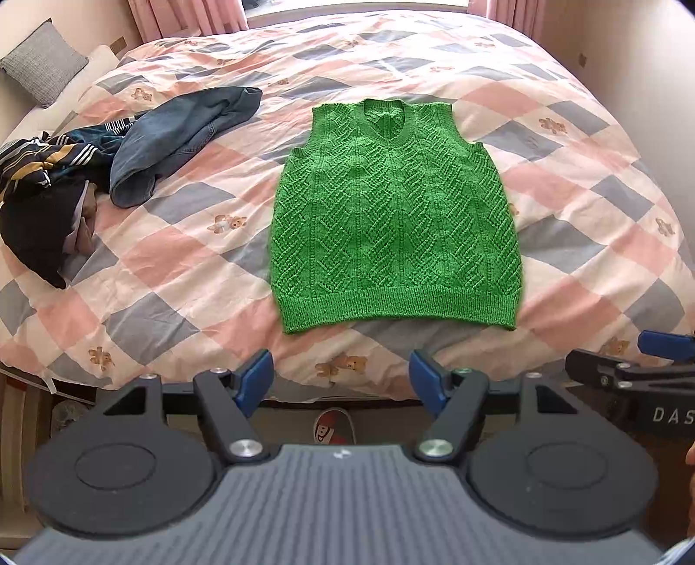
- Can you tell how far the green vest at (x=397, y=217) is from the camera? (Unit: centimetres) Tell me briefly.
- Depth: 49.4 centimeters.
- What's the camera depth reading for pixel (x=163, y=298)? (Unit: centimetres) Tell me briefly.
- Approximately 48.1 centimeters.
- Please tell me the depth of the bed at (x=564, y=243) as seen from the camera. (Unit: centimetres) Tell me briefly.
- Looks like 47.3 centimeters.
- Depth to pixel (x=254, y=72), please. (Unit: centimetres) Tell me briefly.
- Around 85.2 centimeters.
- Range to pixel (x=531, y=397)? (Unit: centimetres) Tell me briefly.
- Depth: 7.6 centimeters.
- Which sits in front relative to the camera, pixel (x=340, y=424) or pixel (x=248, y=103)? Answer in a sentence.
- Pixel (x=248, y=103) is the nearer one.
